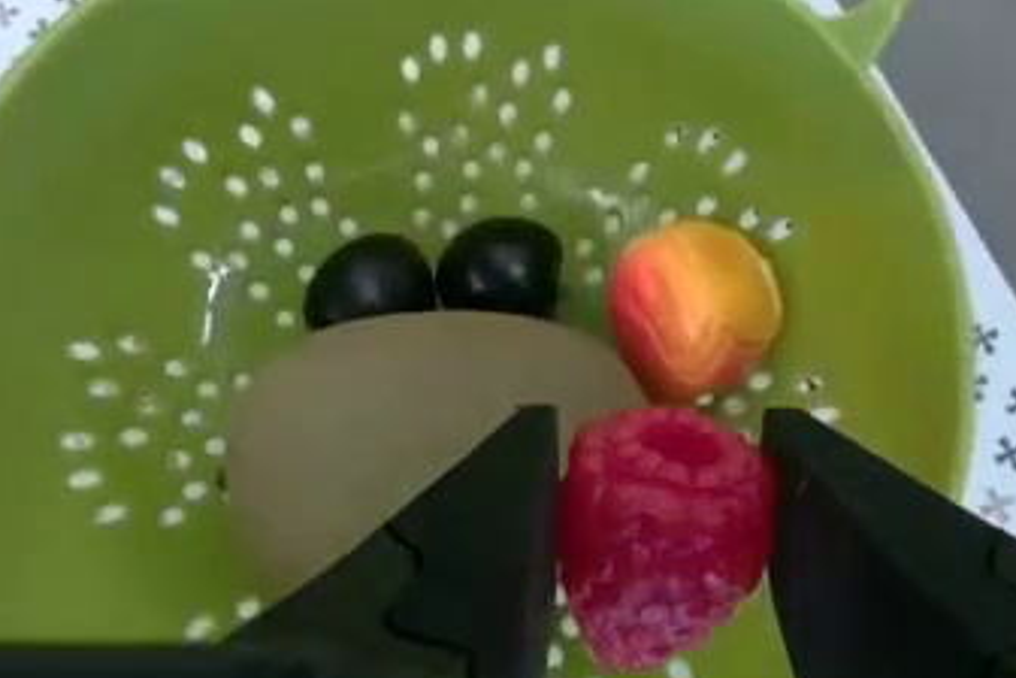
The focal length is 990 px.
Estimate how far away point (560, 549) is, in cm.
9.7
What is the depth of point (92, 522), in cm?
15.5
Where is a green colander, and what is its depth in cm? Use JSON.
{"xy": [430, 49], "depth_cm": 18.5}
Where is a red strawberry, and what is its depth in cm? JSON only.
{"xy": [666, 513], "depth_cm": 9.5}
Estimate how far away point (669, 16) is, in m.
0.174
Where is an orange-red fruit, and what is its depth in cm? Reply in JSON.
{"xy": [693, 289], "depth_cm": 17.6}
